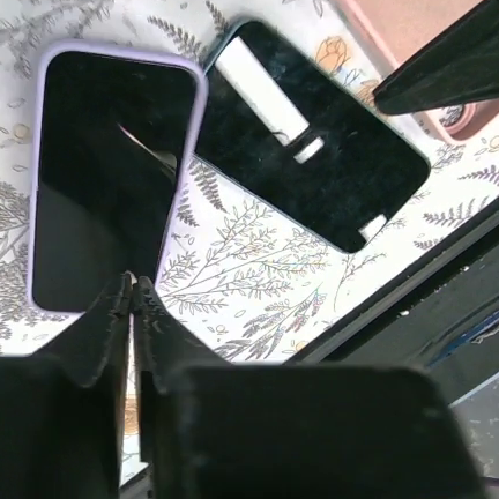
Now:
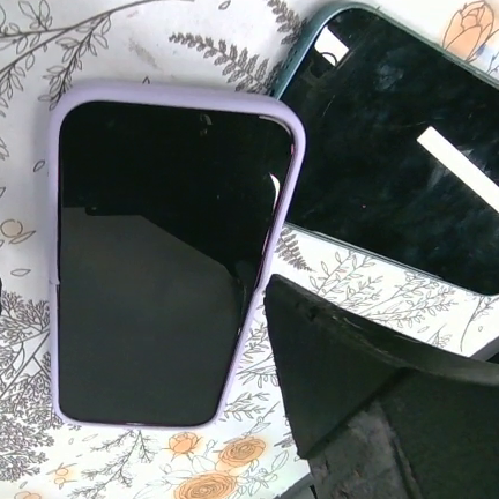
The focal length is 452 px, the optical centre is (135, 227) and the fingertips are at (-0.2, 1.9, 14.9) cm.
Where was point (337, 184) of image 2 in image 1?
[242, 139]
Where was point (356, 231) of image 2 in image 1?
[255, 179]
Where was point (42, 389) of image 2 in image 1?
[12, 279]
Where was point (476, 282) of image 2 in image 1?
[337, 238]
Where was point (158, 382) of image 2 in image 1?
[103, 275]
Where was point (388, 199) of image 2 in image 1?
[276, 158]
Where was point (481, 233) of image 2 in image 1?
[338, 198]
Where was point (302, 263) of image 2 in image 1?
[219, 204]
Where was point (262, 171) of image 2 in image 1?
[180, 106]
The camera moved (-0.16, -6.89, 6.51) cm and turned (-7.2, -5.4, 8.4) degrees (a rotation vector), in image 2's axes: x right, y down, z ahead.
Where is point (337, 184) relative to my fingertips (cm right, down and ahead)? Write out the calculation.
Match in image 1: (242, 139)
Lens distortion: small
With the camera's turn undone = (242, 139) rotated by (7.2, 5.4, -8.4) degrees = (273, 56)
Parallax in y = 56 - 184 = -128 px
Pixels from centre = 56 - 227 = -171 px
Depth = (focal length · move down - pixels from centre · move ahead) / parallax = (452 · (-6.89) - (-171) · 6.51) / (-128) = (-3114.28 - (-1113.21)) / (-128) = -2001.07 / (-128) = 15.6 cm
Right of the camera = (x - centre x) · depth / focal length = (337 - 135) · 15.6 / 452 = 7.0 cm
Down from the camera = (y - centre y) · depth / focal length = (184 - 227) · 15.6 / 452 = -1.5 cm
From the fingertips = (right, down, depth) - fingertips = (7.0, -1.5, 15.6) - (-0.2, 1.9, 14.9) = (7.2, -3.4, 0.7) cm
Between the fingers? no
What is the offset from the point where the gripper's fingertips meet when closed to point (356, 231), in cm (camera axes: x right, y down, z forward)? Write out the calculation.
Match in image 1: (255, 179)
Lens distortion: small
With the camera's turn undone = (255, 179) rotated by (7.2, 5.4, -8.4) degrees = (292, 97)
Parallax in y = 97 - 231 = -134 px
Pixels from centre = 97 - 227 = -130 px
Depth = (focal length · move down - pixels from centre · move ahead) / parallax = (452 · (-6.89) - (-130) · 6.51) / (-134) = (-3114.28 - (-846.3)) / (-134) = -2267.98 / (-134) = 16.9 cm
Right of the camera = (x - centre x) · depth / focal length = (356 - 135) · 16.9 / 452 = 8.3 cm
Down from the camera = (y - centre y) · depth / focal length = (231 - 227) · 16.9 / 452 = 0.1 cm
From the fingertips = (right, down, depth) - fingertips = (8.3, 0.1, 16.9) - (-0.2, 1.9, 14.9) = (8.5, -1.8, 2.0) cm
Between the fingers? no
